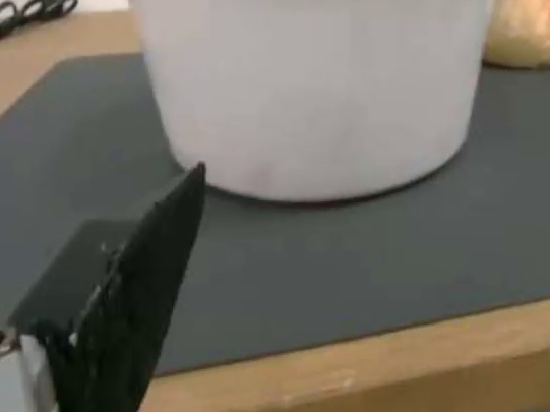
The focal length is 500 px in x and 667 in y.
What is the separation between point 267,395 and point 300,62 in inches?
4.04

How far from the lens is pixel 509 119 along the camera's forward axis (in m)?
0.308

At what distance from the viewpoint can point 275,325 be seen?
0.610 feet

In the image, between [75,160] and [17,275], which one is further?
[75,160]

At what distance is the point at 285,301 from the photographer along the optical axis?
195 millimetres

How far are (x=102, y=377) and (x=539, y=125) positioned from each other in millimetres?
296

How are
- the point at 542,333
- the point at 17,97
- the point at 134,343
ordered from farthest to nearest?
the point at 17,97, the point at 542,333, the point at 134,343

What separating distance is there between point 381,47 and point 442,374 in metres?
0.106

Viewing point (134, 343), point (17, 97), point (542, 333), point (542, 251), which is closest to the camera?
point (134, 343)

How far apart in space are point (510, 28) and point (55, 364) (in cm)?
39.3

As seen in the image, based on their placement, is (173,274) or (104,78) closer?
(173,274)

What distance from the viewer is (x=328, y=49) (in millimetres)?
206

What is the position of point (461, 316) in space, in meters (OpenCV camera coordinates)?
(0.070, 0.031, 0.177)

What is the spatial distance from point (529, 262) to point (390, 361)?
74 millimetres

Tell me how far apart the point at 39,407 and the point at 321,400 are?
0.107 meters

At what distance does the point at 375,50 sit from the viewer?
0.208 meters

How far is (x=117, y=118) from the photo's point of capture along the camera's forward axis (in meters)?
0.366

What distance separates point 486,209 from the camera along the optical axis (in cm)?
22.8

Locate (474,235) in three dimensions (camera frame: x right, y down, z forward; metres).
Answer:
(0.090, 0.010, 0.213)

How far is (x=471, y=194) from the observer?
0.239m

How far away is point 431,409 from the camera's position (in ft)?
0.551

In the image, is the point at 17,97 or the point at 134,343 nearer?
the point at 134,343

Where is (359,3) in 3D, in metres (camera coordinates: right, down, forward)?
(0.035, -0.062, 0.197)
